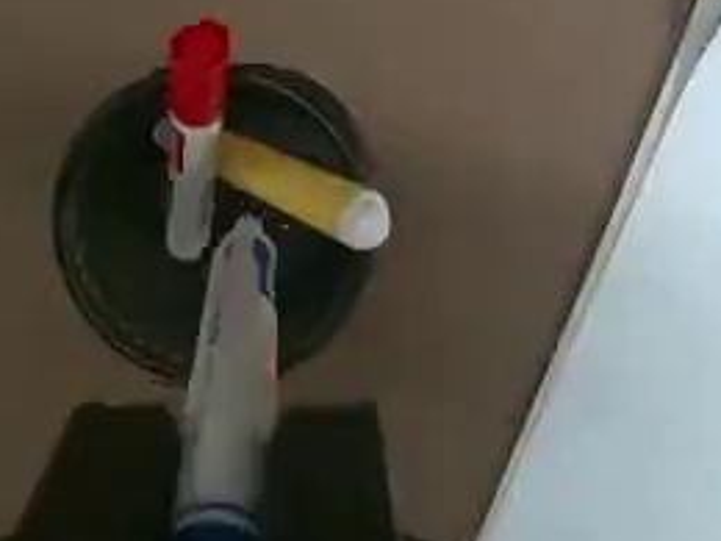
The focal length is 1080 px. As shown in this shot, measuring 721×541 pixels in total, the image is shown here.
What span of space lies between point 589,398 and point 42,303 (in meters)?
0.202

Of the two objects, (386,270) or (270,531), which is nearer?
(270,531)

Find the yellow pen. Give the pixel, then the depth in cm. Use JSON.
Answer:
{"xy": [306, 192], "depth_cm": 28.2}

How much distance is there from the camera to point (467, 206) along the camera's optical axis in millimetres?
385

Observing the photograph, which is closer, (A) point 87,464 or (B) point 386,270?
(A) point 87,464

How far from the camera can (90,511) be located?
11.9cm

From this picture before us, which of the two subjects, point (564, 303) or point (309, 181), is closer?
point (309, 181)

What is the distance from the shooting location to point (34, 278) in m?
0.396

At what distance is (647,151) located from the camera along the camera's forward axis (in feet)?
1.238

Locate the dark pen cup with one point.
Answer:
[228,212]

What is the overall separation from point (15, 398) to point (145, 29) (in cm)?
14.8

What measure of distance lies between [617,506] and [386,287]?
11.5 centimetres

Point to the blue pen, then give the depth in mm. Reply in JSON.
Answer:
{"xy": [226, 420], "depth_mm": 146}

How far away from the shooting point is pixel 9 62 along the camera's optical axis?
1.238 ft

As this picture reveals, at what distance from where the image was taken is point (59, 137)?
1.257 ft

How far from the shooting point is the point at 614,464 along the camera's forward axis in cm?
40.4

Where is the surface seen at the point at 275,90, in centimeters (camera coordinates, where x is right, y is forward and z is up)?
(-2.5, 30.7, 5.3)

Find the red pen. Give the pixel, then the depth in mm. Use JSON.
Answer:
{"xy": [198, 115], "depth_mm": 272}

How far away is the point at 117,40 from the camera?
0.374 m

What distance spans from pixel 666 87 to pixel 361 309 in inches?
5.22

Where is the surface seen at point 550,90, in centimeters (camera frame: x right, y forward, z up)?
(6.6, 37.5, 6.4)
